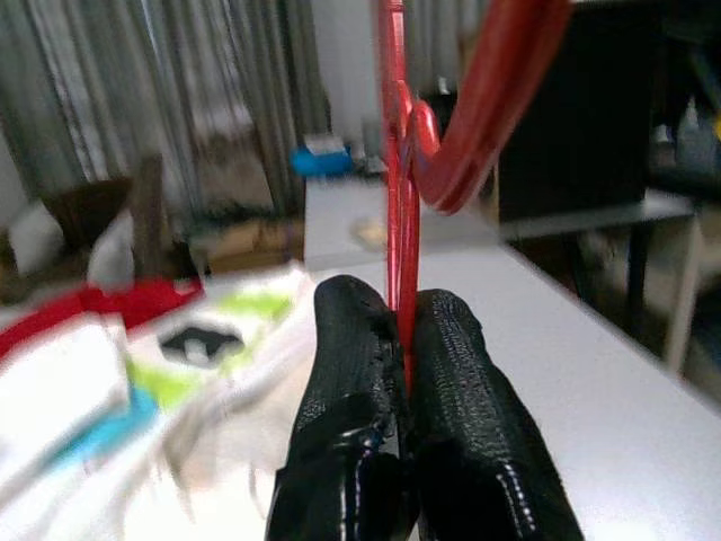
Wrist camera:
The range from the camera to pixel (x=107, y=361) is 36.1 centimeters.
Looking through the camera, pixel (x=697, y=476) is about 30.1 centimeters away.
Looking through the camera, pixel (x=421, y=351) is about 7.4 centimeters away.
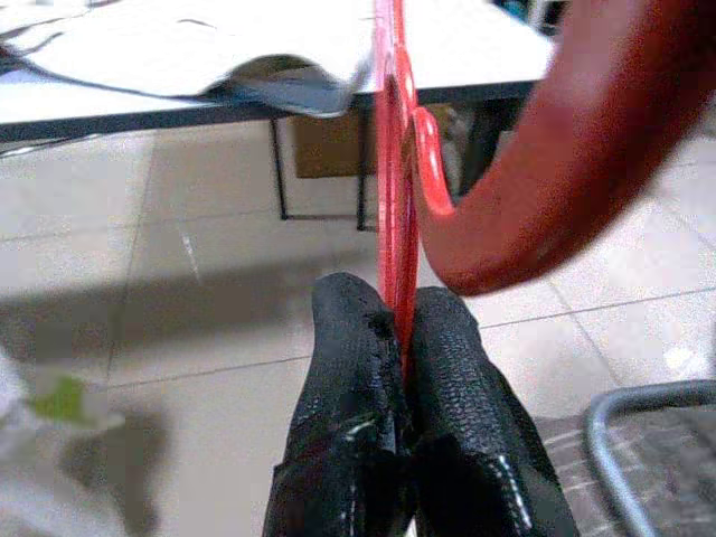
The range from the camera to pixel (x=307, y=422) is 6.1 centimeters.
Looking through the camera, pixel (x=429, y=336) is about 7.3 centimeters away.
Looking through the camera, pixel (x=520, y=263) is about 5.4 centimeters away.
